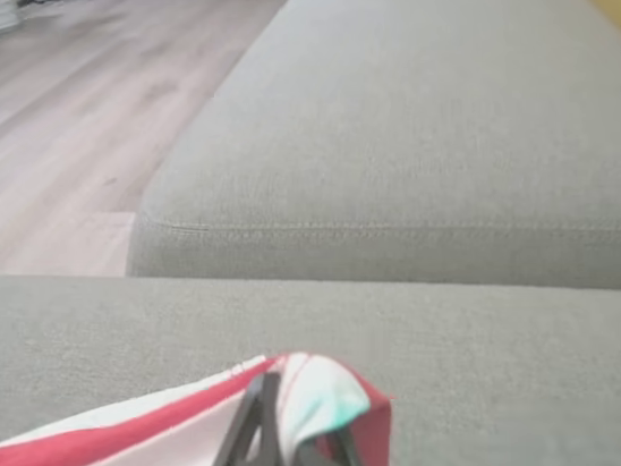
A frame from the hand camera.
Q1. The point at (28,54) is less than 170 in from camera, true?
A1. Yes

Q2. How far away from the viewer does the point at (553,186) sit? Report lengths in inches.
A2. Around 17.9 in.

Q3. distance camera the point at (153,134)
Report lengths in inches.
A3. About 63.8 in.

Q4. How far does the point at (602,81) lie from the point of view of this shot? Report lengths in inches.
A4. Estimated at 24.1 in.

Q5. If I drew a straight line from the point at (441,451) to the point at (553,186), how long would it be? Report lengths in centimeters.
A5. It's about 30.5 cm.

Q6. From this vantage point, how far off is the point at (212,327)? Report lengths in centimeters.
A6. Close to 29.5 cm.

